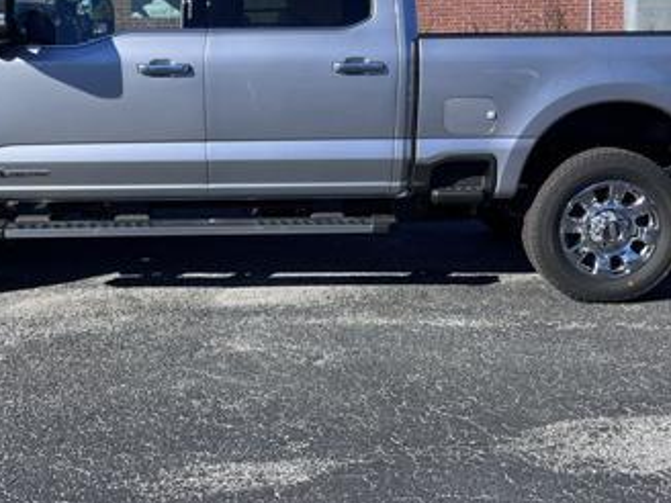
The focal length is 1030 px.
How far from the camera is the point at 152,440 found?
3995 mm

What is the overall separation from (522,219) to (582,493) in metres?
2.69

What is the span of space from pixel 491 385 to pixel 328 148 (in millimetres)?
1676

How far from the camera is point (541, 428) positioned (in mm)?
4143

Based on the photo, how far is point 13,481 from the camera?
12.0 feet

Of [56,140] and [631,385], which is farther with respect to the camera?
[56,140]

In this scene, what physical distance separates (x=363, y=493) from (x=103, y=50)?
2.90 m

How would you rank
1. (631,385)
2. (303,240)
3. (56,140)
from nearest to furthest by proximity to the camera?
1. (631,385)
2. (56,140)
3. (303,240)

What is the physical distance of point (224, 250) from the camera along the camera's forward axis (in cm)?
690

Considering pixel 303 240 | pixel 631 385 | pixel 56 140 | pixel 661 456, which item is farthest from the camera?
pixel 303 240

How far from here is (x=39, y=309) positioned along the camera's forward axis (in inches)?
221

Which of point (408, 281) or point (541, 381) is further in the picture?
point (408, 281)

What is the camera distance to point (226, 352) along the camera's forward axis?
4.96 m

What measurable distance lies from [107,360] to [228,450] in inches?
45.7

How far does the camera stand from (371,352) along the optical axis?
497cm

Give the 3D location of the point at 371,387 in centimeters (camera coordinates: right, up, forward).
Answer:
(15, -59, 454)

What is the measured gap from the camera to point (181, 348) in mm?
5009

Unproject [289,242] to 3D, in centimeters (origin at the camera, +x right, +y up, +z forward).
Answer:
(-32, 7, 715)

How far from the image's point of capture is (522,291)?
19.9 feet

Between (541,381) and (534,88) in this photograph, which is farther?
(534,88)

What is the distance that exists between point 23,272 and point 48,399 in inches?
86.9

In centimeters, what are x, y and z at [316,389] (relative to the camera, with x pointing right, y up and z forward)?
(-9, -59, 451)

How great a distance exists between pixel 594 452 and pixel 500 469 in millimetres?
397
